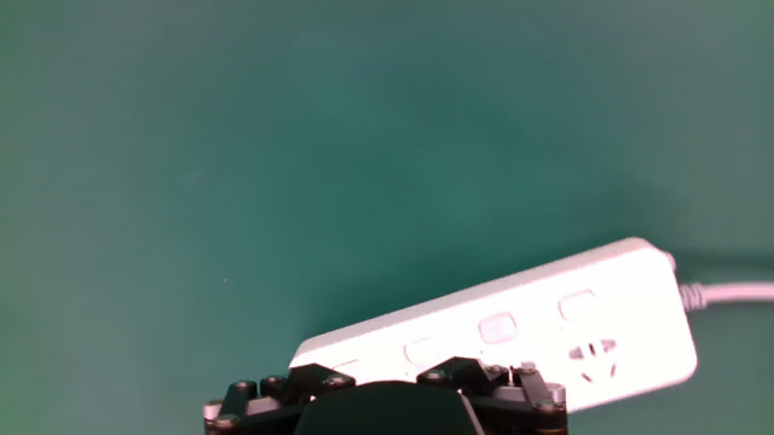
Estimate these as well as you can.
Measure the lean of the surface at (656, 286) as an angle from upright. 87 deg.
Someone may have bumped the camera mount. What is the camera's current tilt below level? 79 deg.
